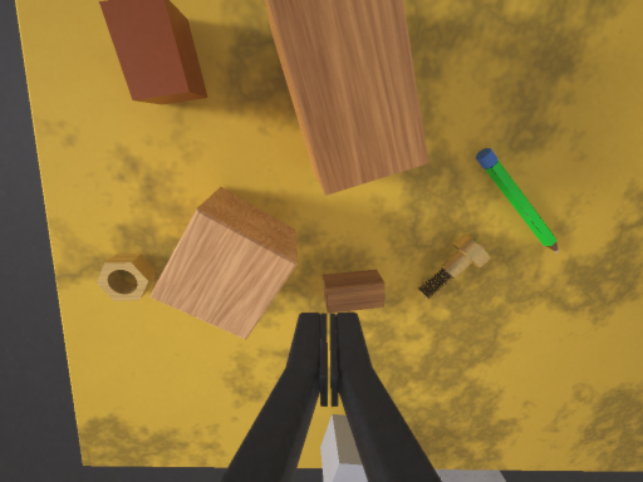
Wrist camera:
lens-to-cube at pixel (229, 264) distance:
15 cm
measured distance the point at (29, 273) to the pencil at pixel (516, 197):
148 cm
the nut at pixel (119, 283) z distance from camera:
19 cm
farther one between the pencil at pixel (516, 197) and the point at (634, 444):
the point at (634, 444)
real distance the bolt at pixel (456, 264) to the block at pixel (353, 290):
7 cm
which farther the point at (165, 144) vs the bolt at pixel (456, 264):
the bolt at pixel (456, 264)
